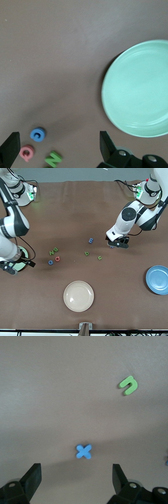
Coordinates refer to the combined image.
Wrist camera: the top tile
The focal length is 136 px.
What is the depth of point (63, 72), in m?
0.291
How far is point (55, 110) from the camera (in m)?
0.306
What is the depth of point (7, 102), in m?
0.304
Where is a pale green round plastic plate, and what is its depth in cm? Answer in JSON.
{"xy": [145, 89], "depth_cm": 29.1}
